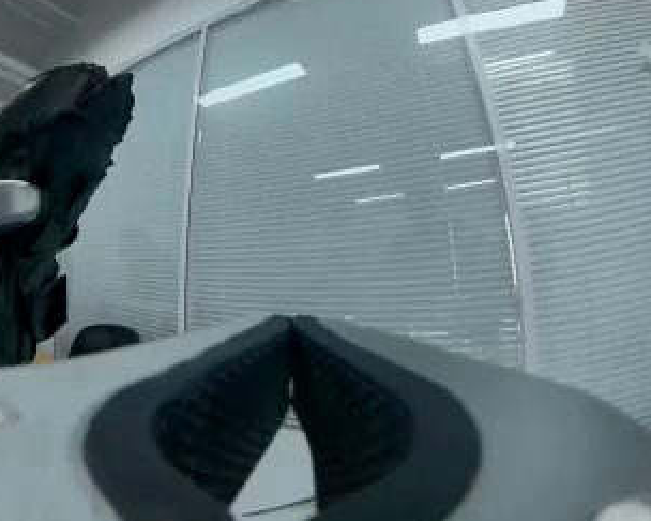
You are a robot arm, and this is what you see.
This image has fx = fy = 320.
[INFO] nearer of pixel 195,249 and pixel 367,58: Pixel 367,58
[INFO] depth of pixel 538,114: 76 cm
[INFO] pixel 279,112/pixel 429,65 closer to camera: Pixel 429,65
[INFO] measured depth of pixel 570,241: 75 cm
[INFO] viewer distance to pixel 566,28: 70 cm
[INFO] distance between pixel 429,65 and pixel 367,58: 22 cm
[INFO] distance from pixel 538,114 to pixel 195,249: 122 cm
